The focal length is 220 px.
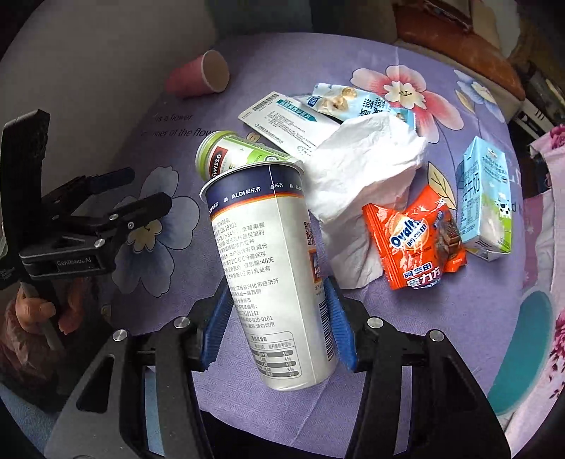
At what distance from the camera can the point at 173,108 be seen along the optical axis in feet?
0.962

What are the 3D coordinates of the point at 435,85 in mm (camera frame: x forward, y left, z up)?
(212, -239, 216)

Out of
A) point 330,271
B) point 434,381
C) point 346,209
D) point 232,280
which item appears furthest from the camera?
point 330,271

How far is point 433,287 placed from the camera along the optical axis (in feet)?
0.489

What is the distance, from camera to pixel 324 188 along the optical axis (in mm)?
172

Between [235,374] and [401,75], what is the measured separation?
428mm

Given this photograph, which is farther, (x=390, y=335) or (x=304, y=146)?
(x=304, y=146)

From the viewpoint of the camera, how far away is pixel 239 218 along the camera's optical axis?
0.091m

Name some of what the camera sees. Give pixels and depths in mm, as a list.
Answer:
- bedspread (424,318): 143 mm

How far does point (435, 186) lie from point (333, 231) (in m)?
0.124

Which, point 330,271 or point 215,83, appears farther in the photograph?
point 215,83

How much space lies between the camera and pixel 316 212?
0.167 m

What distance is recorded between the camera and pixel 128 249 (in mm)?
224

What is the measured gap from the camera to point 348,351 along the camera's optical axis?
6.9 centimetres

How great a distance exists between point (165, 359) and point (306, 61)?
0.379 meters

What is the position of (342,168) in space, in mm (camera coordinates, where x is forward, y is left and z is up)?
(172, -53, 49)

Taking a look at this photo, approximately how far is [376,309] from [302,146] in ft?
0.511

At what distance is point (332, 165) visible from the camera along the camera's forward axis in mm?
175
